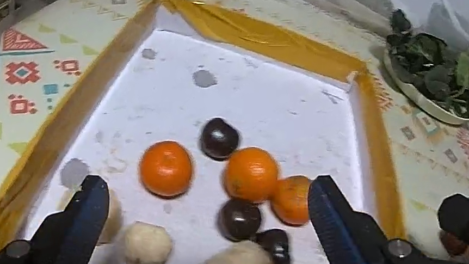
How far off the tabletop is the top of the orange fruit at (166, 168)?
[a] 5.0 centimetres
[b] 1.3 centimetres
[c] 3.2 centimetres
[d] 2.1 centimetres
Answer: [c] 3.2 centimetres
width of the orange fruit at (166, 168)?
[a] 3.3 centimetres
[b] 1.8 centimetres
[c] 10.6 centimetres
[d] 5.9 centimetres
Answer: [a] 3.3 centimetres
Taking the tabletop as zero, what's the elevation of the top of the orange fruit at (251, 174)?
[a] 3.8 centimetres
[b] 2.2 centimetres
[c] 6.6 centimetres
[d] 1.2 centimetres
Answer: [a] 3.8 centimetres
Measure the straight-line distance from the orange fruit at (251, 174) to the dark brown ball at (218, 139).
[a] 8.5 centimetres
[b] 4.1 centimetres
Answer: [b] 4.1 centimetres
